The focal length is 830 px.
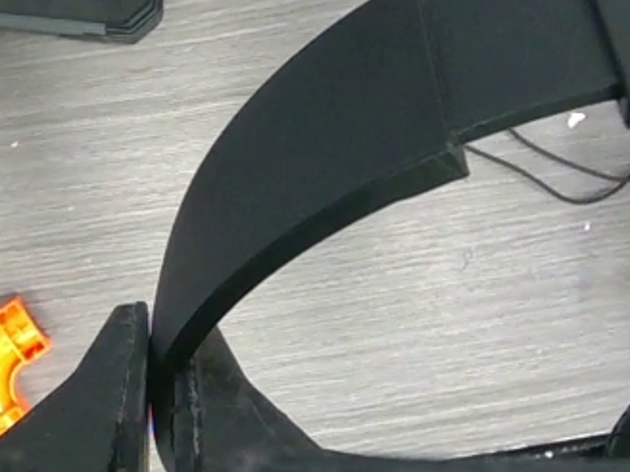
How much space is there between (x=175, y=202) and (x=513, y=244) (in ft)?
0.651

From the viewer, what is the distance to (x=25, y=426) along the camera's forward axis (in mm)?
85

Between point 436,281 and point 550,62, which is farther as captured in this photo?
point 436,281

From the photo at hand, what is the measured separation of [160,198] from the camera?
44.9 cm

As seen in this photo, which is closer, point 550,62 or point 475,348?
point 550,62

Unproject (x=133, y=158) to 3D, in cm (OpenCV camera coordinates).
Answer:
(-9.9, -4.2, 44.2)

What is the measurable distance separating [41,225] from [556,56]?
394 millimetres

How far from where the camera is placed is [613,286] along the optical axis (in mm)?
527

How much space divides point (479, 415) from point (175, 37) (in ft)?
0.929

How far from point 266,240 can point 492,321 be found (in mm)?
438

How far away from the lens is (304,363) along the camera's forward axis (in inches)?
19.05

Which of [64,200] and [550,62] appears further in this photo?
[64,200]

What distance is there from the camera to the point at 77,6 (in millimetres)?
376

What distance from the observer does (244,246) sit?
9.1 cm

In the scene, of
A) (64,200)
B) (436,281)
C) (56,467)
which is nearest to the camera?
(56,467)

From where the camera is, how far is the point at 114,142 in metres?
0.438

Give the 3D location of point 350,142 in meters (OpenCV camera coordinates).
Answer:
(0.003, -0.009, 0.084)

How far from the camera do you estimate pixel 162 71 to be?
1.444ft

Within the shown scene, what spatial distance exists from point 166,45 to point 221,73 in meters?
0.034

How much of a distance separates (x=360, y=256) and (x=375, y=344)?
0.174ft

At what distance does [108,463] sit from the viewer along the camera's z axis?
0.076 m

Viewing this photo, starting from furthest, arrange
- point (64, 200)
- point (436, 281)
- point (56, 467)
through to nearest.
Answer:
point (436, 281)
point (64, 200)
point (56, 467)

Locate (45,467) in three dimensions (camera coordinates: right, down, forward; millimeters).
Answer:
(-25, 21, 74)
